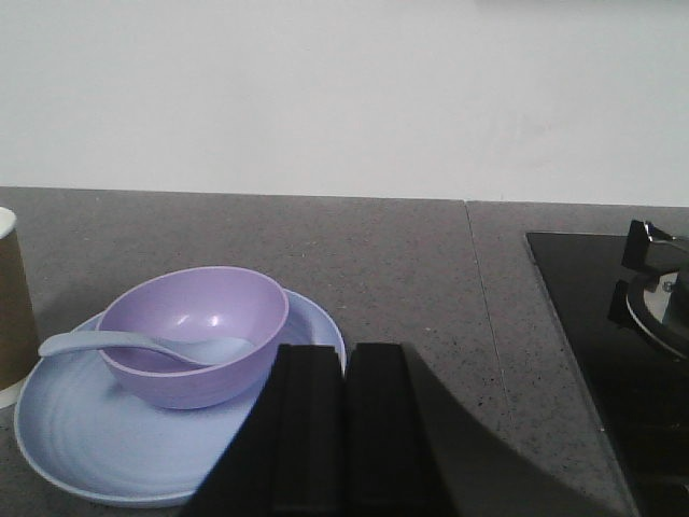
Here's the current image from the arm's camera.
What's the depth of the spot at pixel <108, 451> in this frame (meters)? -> 0.336 m.
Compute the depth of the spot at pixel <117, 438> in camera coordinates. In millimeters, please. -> 347 mm.
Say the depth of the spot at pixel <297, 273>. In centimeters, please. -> 55.1 cm.
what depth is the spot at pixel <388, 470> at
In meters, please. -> 0.077 m.
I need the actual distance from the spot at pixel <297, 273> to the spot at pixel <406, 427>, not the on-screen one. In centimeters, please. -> 46.8 cm.
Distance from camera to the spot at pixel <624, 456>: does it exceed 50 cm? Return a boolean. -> False
